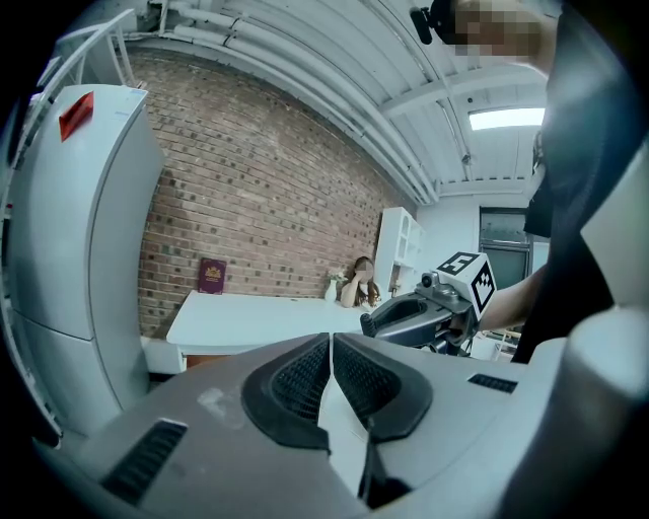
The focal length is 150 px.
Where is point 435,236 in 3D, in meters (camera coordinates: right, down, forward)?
(1.941, -0.387, 2.408)

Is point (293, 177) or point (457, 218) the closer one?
point (293, 177)

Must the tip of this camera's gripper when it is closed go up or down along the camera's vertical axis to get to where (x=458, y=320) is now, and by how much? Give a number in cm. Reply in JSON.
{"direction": "down", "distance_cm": 3.2}

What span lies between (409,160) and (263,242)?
1903 mm

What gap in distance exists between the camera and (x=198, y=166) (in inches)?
28.31

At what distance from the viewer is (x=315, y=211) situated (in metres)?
1.313

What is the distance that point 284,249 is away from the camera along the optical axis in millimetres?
1172

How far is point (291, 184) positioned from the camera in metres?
1.143

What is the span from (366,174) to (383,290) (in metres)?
1.372

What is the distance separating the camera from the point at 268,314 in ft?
2.656

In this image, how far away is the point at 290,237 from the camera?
119.4 centimetres

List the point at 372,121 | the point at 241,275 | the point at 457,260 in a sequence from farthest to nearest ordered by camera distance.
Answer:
the point at 372,121 > the point at 241,275 > the point at 457,260

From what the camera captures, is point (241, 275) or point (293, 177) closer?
point (241, 275)

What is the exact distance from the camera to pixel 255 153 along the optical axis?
0.930 metres

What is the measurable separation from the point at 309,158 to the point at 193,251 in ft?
3.825

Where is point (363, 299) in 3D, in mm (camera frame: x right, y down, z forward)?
(347, 396, 1416)

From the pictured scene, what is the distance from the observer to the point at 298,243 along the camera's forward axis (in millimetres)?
1245

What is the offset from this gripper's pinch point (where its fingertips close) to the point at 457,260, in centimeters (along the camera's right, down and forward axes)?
(19.3, -5.1, 8.5)

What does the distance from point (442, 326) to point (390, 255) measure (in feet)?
5.255

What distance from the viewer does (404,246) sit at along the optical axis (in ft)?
5.774

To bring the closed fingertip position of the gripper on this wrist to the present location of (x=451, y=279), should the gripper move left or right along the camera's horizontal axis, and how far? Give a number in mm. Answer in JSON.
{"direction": "right", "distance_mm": 162}

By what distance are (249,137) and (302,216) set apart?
0.743 m

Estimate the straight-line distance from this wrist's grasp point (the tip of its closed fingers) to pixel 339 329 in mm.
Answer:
802

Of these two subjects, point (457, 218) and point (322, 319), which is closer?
point (322, 319)

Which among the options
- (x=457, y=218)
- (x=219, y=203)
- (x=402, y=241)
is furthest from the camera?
(x=457, y=218)

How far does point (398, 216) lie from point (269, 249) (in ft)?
4.806

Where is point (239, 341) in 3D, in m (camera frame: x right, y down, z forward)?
(-0.334, 0.318, 0.499)
